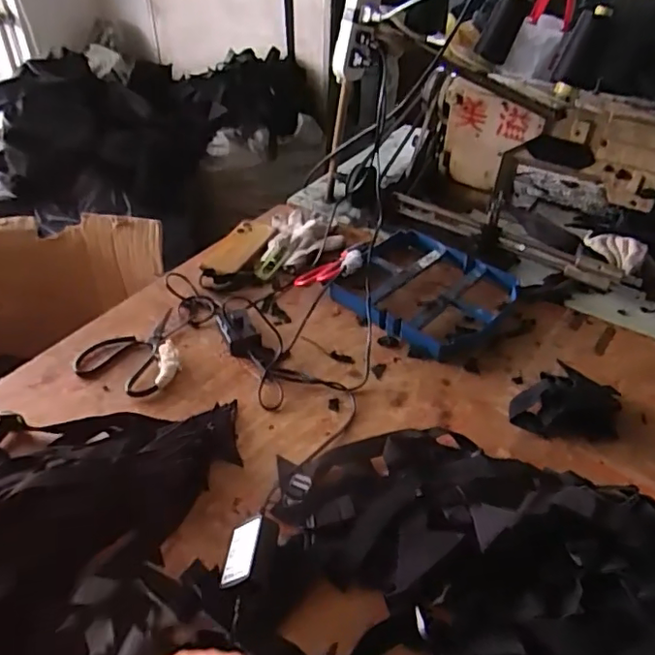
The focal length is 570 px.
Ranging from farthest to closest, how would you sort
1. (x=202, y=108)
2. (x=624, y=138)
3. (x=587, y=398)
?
1. (x=202, y=108)
2. (x=624, y=138)
3. (x=587, y=398)

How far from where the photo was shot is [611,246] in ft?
3.148

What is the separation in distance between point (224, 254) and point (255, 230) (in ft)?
0.282

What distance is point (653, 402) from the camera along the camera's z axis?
755 millimetres

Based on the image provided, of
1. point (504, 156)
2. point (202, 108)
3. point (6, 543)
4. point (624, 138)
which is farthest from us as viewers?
point (202, 108)

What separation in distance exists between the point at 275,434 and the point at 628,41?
5.785 feet

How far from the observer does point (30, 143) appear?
1.393 m

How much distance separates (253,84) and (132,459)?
1206mm

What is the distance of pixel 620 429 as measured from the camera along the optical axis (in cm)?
70.3

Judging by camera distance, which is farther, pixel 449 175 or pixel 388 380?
pixel 449 175

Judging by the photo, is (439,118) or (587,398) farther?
(439,118)

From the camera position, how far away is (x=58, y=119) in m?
1.411

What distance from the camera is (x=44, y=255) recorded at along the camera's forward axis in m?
1.254

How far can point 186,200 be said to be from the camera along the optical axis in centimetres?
156.3

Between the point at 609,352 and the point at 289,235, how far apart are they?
0.536 metres

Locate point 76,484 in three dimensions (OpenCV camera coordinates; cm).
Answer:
(-25.8, 16.1, 58.4)

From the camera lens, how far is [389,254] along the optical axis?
0.985 meters

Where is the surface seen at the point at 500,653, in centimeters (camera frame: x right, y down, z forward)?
(14.6, 27.4, 48.0)

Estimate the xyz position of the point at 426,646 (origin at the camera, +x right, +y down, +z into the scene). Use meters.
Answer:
(0.090, 0.288, 0.514)

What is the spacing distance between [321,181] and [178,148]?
0.545m

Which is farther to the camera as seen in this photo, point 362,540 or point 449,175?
point 449,175

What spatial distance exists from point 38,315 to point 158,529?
2.922 feet

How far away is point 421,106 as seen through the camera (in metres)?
1.130
